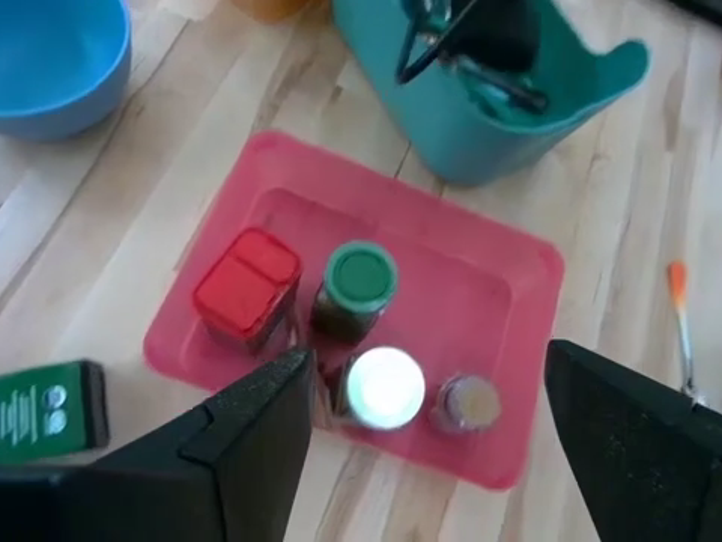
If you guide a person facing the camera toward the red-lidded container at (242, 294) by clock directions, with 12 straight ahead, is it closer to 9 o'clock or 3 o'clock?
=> 3 o'clock
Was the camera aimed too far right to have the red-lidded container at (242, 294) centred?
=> yes
